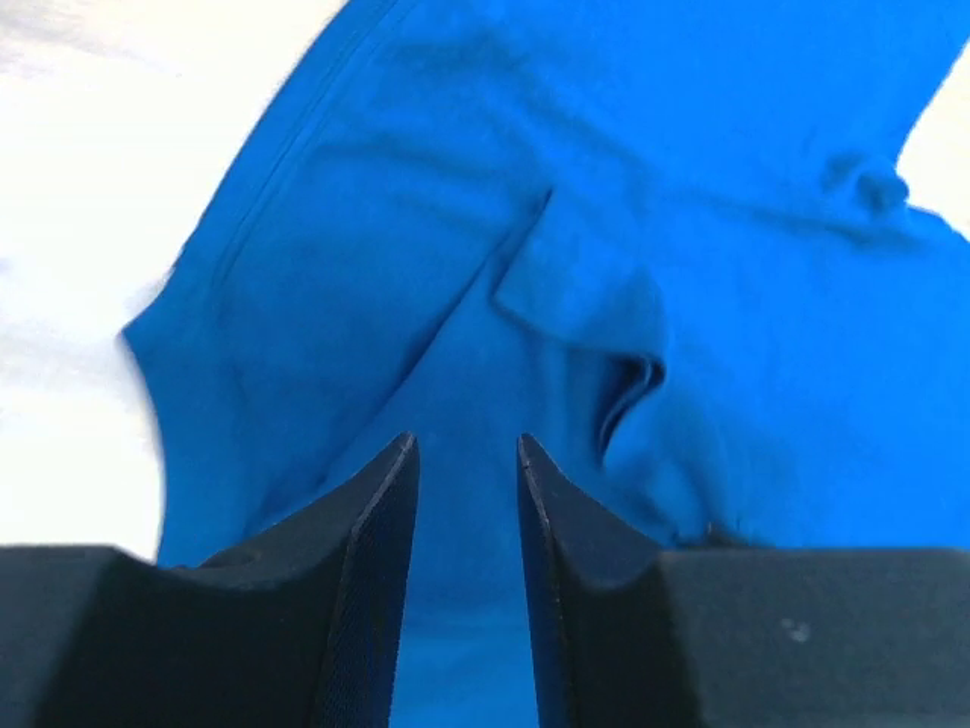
1. In the approach direction, what's the distance between the fingertips and the blue t-shirt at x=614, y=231, in m? Digits only.
0.093
2. Tell me which way, left or right, the TCP should go for the blue t-shirt.
right
